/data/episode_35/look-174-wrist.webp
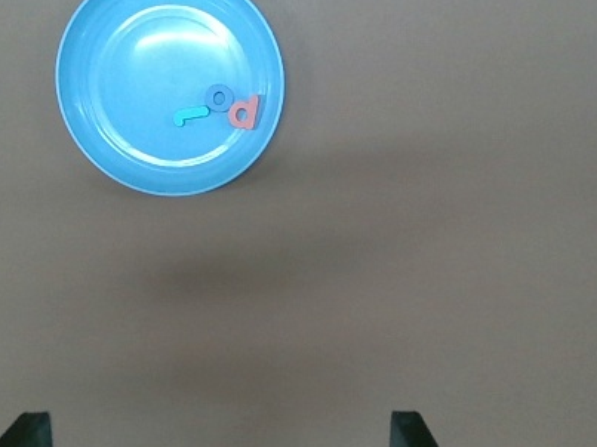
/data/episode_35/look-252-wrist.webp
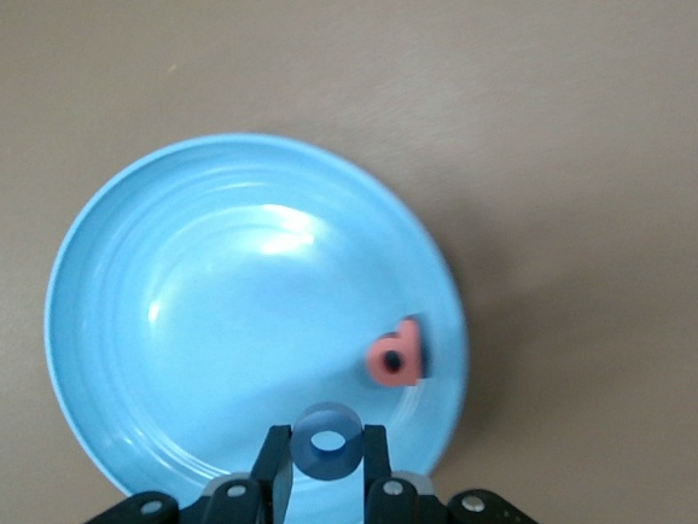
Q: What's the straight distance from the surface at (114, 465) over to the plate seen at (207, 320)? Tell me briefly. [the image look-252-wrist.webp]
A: roughly 8.6 cm
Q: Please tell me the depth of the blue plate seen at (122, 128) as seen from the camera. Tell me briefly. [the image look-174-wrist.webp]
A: About 51.3 cm.
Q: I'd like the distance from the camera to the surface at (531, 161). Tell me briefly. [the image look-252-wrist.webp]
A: Roughly 20.8 cm from the viewpoint.
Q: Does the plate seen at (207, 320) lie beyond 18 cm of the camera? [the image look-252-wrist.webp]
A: yes
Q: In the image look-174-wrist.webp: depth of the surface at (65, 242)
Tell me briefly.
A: Approximately 54.4 cm.
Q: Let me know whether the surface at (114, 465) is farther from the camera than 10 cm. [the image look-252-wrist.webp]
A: yes
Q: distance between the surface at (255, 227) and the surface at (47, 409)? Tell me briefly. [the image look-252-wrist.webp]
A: Looks like 16.1 cm.
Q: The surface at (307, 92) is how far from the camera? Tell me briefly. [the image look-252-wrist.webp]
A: Roughly 21.6 cm.
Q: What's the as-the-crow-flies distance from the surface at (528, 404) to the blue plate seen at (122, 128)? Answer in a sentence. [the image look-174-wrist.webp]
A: It's about 51.2 cm.
